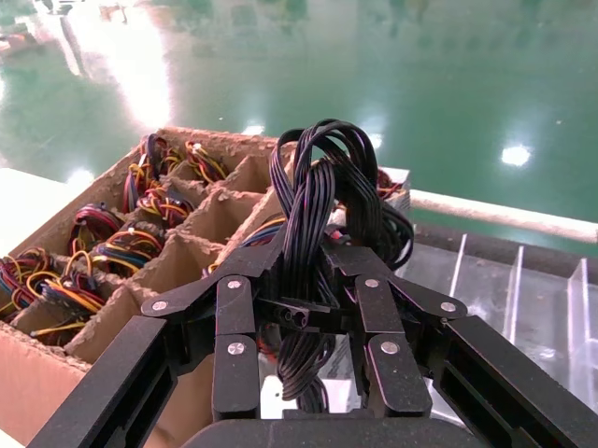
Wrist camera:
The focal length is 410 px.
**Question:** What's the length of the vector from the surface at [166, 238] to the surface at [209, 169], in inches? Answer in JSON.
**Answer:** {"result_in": 4.8}

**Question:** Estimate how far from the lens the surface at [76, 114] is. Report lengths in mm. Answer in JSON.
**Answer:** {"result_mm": 3304}

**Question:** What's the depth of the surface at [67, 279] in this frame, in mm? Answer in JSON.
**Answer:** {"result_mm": 450}

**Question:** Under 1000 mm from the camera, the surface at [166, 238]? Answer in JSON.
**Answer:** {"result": true}

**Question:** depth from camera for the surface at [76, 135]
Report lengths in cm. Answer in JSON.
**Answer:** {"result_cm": 304.4}

